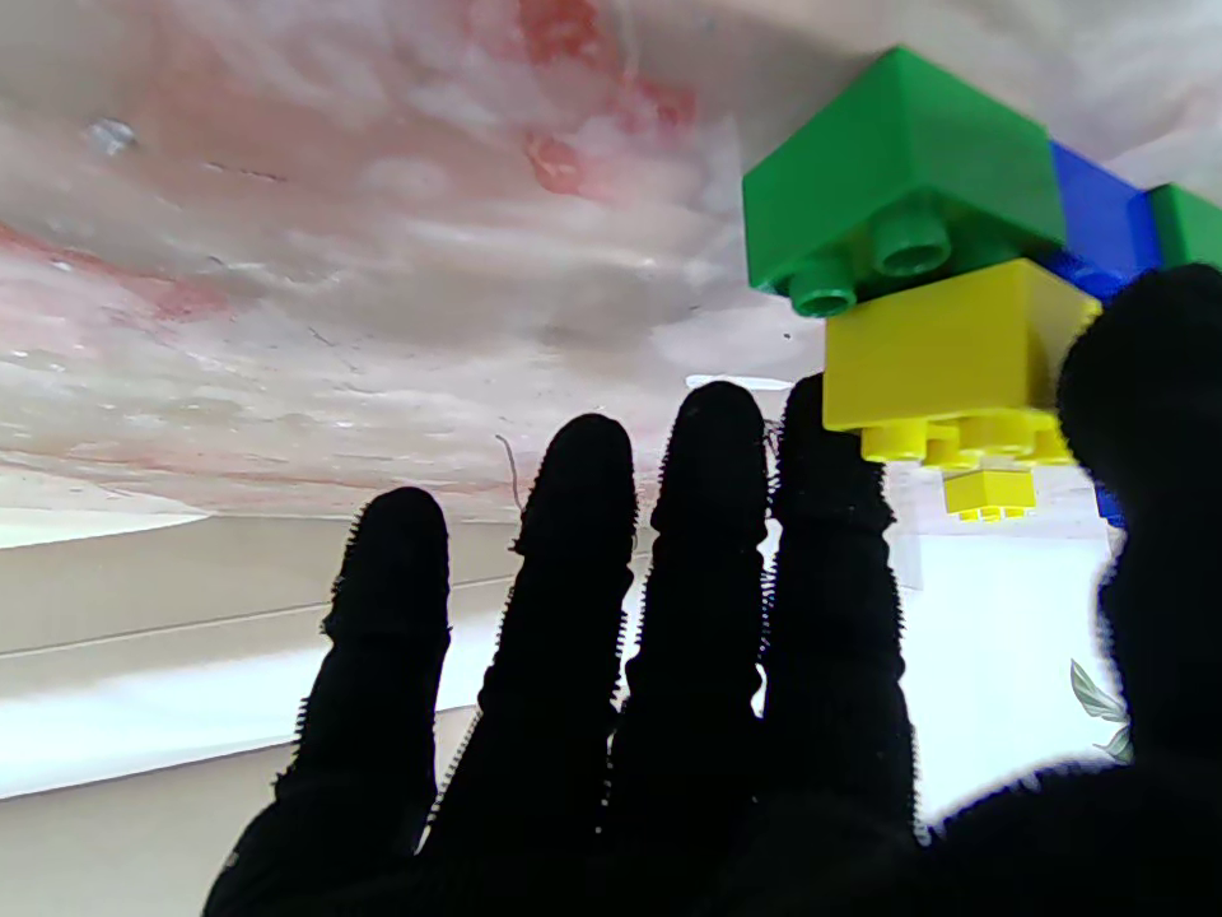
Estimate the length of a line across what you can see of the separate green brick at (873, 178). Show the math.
True span ≈ 4.3 cm
Endpoints: (745, 213), (1045, 132)
Span in pixels = √((1045 - 745)² + (213 - 132)²) = 311 px
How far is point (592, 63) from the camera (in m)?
0.09
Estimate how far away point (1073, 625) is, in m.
0.72
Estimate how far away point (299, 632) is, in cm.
43.7
